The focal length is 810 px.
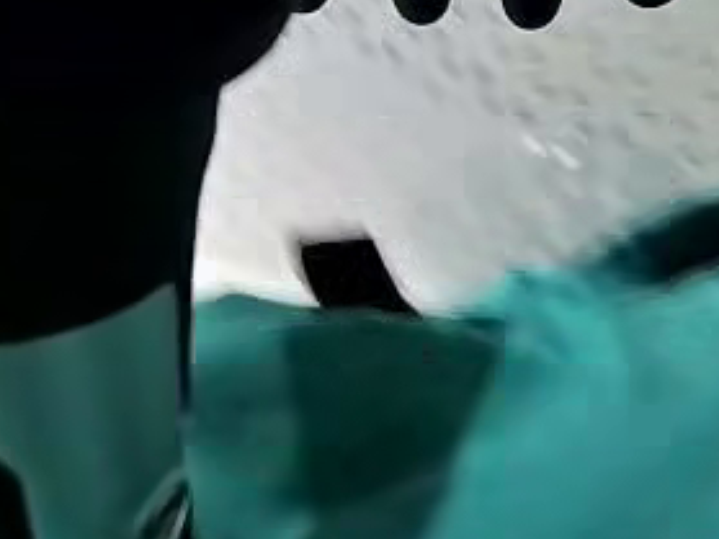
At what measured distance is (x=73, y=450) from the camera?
0.235 feet

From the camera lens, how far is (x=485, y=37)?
25.0cm

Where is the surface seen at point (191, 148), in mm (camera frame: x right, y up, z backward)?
(-13, 10, -65)

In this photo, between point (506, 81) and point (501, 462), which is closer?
point (501, 462)

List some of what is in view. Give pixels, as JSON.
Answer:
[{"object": "laundry", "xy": [712, 522]}]

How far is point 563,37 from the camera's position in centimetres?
23.5

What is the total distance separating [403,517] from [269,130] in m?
0.224

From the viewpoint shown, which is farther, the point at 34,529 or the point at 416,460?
the point at 416,460

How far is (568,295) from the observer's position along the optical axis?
12.7 cm

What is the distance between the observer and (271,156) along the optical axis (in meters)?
0.313

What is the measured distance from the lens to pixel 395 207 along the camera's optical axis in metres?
0.293

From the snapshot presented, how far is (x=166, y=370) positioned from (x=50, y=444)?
10 mm

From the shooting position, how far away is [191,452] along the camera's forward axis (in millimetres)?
120

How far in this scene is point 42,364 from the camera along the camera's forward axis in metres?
0.067

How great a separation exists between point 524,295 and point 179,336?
0.226 ft

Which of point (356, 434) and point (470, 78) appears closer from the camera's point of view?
point (356, 434)

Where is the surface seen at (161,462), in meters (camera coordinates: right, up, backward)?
(-0.017, -0.017, -0.077)
